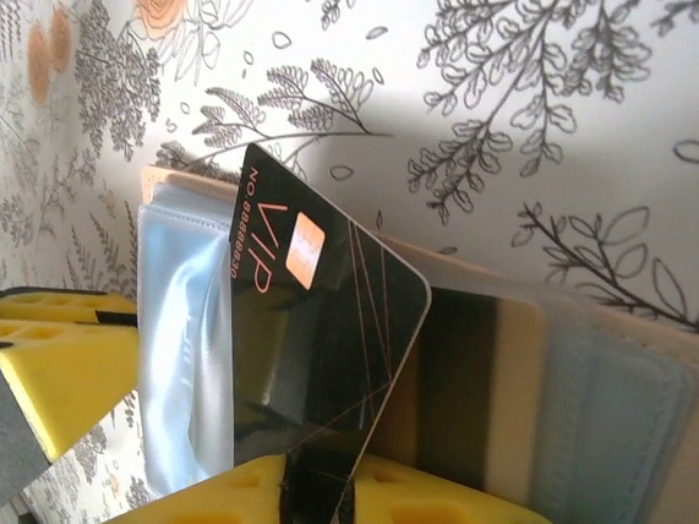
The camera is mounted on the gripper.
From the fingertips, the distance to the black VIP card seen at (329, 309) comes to 3.7 centimetres.
